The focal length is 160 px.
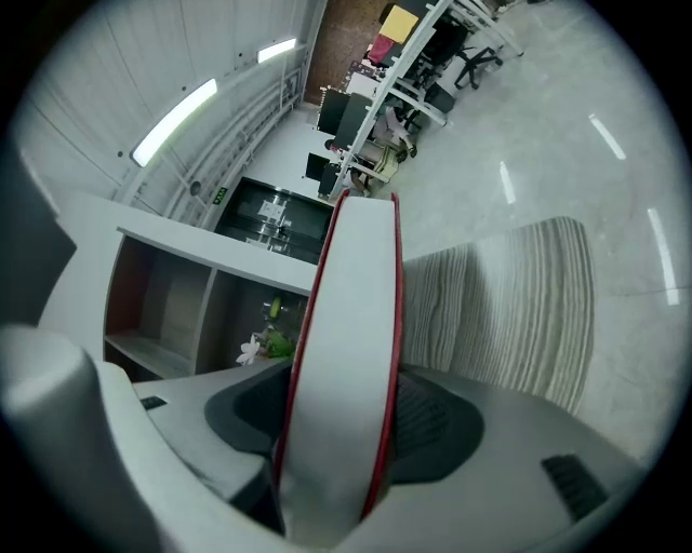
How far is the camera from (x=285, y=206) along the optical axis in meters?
3.446

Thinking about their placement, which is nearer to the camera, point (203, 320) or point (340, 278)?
point (340, 278)

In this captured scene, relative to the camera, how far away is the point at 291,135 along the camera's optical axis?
3368 millimetres

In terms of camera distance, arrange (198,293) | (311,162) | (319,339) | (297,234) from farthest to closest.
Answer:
(297,234), (311,162), (198,293), (319,339)

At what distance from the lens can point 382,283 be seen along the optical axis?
9.5 centimetres

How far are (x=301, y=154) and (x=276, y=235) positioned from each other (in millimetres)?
2174

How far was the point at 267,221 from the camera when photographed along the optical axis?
130.75 inches

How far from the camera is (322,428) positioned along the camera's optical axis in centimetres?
6.2

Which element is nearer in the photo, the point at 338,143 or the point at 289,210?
the point at 338,143

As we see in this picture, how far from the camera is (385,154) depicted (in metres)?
2.262

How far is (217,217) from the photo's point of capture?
2753 millimetres

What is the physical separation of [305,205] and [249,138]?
82.66 inches

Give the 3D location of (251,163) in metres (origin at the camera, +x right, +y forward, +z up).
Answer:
(-2.256, 3.114, 2.694)

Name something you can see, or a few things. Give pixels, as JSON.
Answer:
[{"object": "red book", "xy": [351, 323]}]

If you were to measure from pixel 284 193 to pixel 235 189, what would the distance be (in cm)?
114.6

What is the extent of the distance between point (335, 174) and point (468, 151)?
235.7 cm

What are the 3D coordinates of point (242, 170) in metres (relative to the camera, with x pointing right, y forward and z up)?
(-2.389, 3.012, 2.465)

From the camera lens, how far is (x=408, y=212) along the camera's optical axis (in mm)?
1787
